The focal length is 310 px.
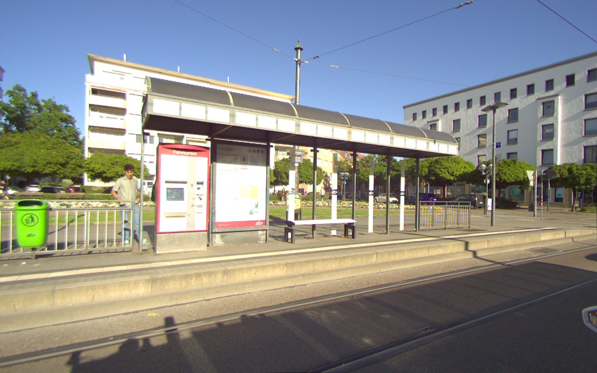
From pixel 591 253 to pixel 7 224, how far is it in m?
12.4

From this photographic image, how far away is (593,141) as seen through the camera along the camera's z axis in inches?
1422

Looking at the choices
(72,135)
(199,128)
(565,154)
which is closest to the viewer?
(199,128)

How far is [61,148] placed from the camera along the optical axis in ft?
91.5

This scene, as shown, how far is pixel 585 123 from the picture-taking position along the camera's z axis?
3691 cm

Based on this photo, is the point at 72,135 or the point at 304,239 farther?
the point at 72,135

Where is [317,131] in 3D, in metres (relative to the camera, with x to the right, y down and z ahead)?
(0.34, -1.11, 6.19)

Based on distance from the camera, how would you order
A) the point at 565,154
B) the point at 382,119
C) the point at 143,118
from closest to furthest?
the point at 143,118 → the point at 382,119 → the point at 565,154

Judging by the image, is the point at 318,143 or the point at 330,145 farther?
the point at 330,145

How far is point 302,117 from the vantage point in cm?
604

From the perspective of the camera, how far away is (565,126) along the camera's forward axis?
3835 centimetres

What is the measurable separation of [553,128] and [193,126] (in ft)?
158

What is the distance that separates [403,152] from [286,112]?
5078mm

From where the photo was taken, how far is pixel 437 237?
7.73 m

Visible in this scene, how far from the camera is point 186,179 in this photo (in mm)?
5686

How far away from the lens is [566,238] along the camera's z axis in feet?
33.1

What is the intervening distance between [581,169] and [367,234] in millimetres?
32707

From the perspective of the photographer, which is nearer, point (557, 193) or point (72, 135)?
point (557, 193)

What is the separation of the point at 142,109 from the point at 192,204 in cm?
179

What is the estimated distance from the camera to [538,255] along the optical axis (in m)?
7.51

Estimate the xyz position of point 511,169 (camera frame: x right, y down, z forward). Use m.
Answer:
(23.62, -2.05, 34.35)

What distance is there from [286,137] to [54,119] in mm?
71645

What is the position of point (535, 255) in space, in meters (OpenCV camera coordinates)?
(5.70, 1.56, 7.44)
